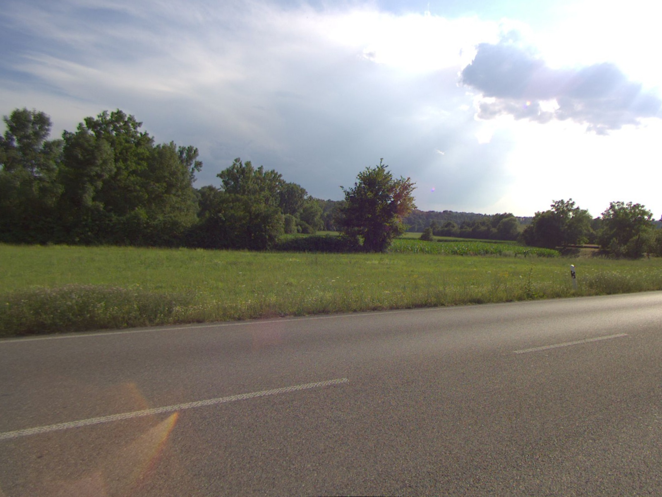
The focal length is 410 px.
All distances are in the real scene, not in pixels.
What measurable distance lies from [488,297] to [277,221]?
3046 cm

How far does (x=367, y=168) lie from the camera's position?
44405 millimetres

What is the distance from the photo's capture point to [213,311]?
844 cm

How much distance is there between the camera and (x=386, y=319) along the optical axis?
8124 mm

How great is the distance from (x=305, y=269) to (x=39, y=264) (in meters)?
9.24

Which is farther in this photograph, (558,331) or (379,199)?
(379,199)

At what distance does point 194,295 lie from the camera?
9.11 meters

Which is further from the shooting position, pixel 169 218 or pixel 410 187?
pixel 410 187

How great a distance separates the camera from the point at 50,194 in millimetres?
39974

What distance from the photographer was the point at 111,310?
733 centimetres

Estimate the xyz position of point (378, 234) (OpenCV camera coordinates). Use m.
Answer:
(5.05, -1.42, 43.00)

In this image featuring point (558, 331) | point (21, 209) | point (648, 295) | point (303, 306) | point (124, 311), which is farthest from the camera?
point (21, 209)

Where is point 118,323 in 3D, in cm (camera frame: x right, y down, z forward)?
(-367, 124, 734)

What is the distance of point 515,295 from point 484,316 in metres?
4.40

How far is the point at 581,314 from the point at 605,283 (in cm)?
773

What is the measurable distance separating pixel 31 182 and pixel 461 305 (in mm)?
44222

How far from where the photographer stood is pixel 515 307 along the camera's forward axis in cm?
1002

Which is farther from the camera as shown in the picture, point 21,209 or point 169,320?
point 21,209

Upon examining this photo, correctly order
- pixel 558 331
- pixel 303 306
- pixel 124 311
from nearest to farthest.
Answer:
pixel 558 331 < pixel 124 311 < pixel 303 306

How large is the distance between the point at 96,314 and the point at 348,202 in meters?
37.6

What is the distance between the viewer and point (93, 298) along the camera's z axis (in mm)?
7392

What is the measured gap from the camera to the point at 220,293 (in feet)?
31.1

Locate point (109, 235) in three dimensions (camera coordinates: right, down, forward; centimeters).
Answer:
(-1871, -105, 3603)
